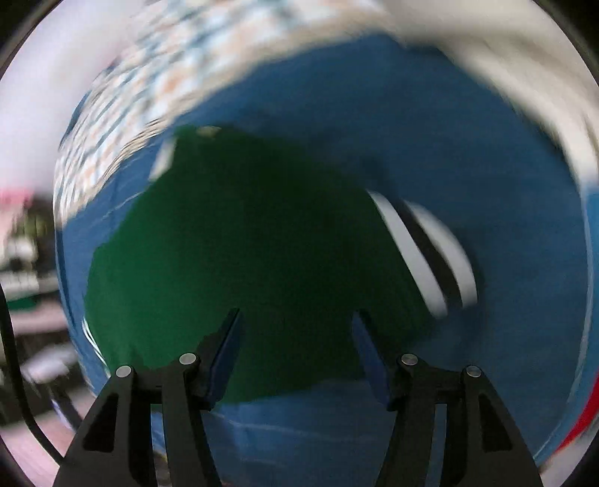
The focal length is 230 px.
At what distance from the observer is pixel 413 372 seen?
0.226 feet

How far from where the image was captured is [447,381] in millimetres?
63

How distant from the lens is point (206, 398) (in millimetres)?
62

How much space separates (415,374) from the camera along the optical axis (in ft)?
0.22

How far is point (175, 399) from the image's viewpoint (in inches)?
2.17

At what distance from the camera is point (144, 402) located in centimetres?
6.0

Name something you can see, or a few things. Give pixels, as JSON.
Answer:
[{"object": "green garment", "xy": [243, 255]}]

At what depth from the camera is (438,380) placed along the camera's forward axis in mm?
64

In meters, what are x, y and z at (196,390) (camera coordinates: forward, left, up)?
(0.064, 0.035, -0.047)

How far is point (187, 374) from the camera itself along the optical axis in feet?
0.22
